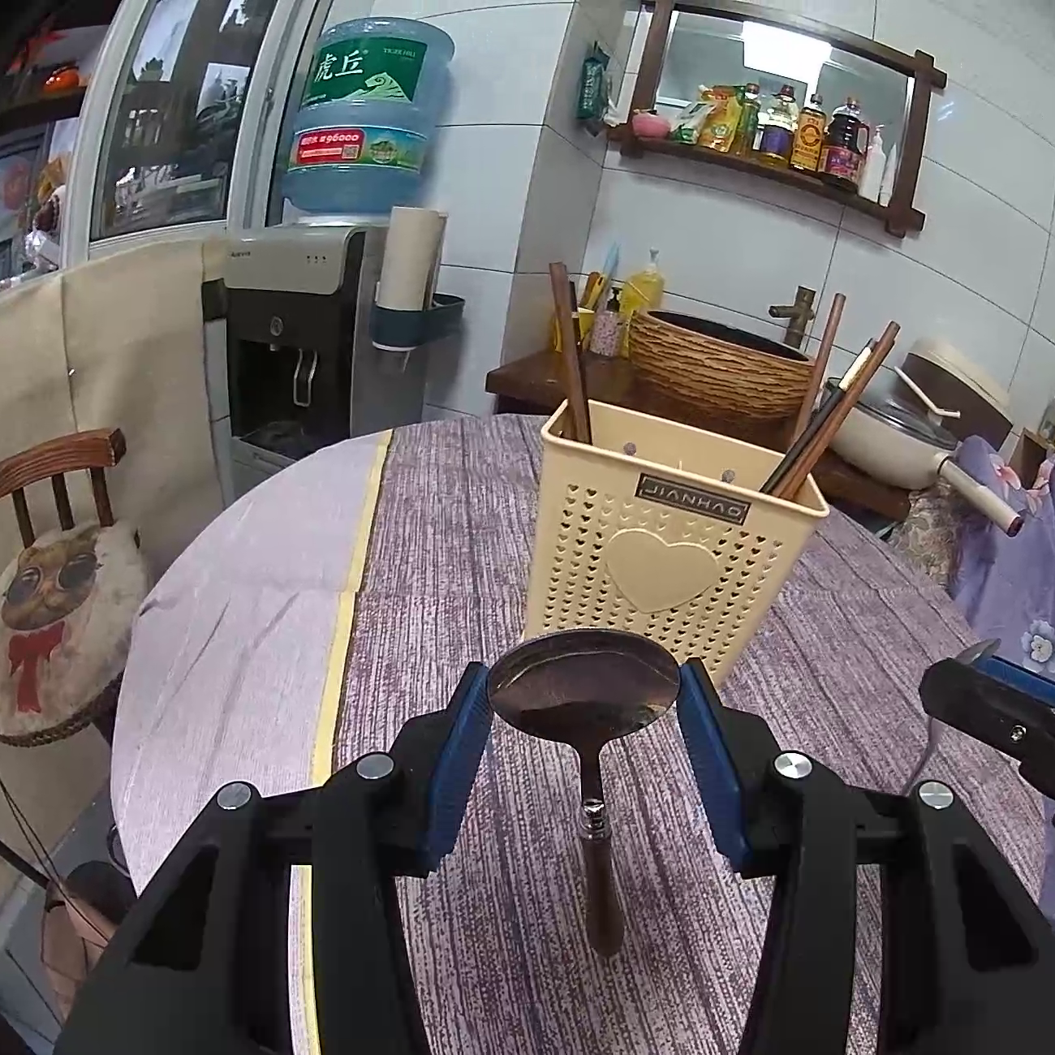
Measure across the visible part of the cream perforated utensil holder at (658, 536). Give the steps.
Real span ≈ 12.8 cm
Edges: (538, 513), (786, 576)
Apparent span = √((786 − 538)² + (576 − 513)²) = 256 px
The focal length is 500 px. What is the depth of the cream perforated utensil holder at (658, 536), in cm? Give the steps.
Distance from the camera = focal length × real span / apparent span = 500 × 12.8 / 256 = 25.0 cm
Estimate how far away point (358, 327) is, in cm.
66.9
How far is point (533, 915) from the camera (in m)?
0.177
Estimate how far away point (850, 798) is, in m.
0.065
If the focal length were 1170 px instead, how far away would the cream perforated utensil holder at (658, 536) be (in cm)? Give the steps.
Distance from the camera = focal length × real span / apparent span = 1170 × 12.8 / 256 = 58.5 cm
